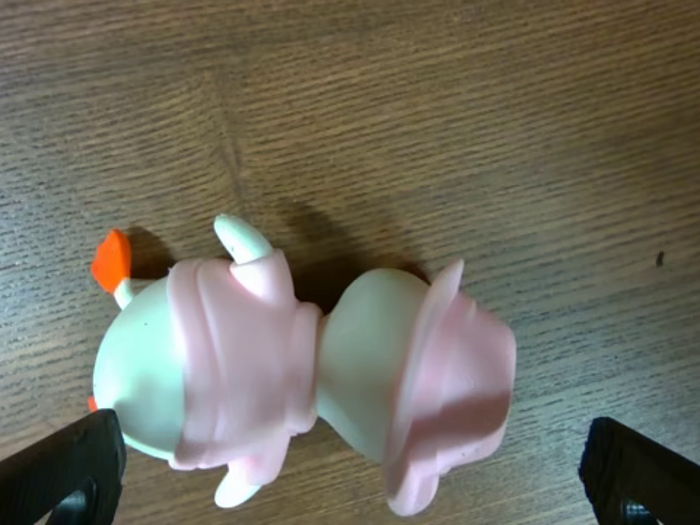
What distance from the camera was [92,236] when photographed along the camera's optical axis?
143 mm

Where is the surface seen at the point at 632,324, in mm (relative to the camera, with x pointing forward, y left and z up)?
(166, -101, -22)

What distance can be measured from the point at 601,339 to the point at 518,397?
1.43 inches

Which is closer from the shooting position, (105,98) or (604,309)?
(105,98)

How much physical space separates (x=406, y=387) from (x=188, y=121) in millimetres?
100

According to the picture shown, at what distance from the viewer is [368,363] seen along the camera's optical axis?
11.1 cm

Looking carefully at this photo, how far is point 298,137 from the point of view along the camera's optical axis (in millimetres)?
146

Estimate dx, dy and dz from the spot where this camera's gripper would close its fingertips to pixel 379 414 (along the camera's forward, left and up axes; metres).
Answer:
(0.013, -0.005, 0.000)

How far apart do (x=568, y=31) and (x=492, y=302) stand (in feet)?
0.304

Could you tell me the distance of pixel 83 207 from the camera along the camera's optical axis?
0.142 m

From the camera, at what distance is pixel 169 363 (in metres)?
0.107

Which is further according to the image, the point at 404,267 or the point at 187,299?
the point at 404,267

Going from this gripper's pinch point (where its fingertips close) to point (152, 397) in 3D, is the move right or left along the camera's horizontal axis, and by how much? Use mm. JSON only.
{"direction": "left", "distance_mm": 46}

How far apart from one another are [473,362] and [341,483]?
7.9cm

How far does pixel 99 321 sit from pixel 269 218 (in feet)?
0.198

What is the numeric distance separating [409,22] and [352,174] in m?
0.050

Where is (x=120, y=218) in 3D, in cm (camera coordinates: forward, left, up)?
(14.3, 6.9, 1.3)

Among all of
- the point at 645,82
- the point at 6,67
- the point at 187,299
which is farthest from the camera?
the point at 645,82

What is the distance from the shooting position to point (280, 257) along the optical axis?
123 millimetres

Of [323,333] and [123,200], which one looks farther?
[123,200]

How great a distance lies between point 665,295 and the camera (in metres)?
0.166

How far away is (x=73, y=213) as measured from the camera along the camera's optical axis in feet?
0.465

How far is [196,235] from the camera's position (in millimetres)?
146

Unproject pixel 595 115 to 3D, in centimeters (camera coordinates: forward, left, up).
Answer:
(15.6, -8.3, 4.9)

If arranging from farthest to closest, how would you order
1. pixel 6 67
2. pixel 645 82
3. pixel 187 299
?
pixel 645 82 > pixel 6 67 > pixel 187 299

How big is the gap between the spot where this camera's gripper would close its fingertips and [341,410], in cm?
2.1

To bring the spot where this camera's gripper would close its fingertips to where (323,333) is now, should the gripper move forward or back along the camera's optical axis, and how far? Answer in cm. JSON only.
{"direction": "forward", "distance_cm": 2.6}
